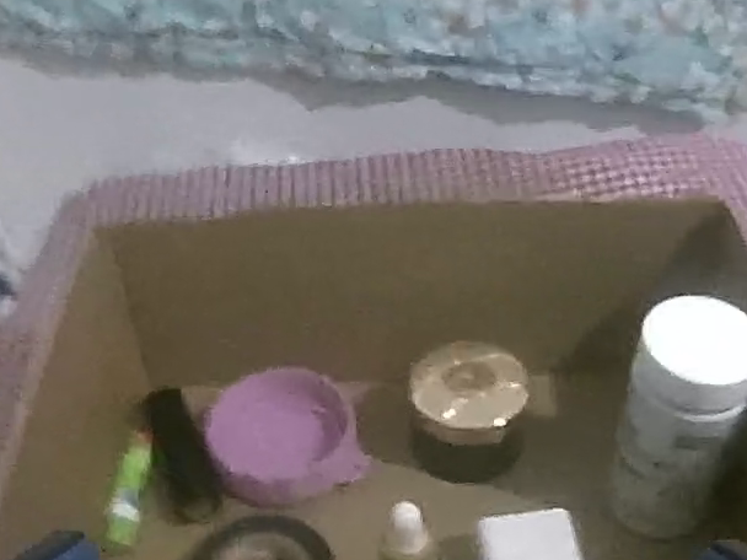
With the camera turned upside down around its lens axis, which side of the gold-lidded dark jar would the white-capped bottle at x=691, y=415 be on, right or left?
left
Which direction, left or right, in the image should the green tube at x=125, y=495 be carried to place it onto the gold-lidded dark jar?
right
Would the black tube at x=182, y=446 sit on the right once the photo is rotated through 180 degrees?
yes
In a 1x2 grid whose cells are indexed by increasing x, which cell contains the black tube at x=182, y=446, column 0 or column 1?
column 0
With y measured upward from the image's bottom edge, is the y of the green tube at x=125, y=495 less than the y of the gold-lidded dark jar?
yes
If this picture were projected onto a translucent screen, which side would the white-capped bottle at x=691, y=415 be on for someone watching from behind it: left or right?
left
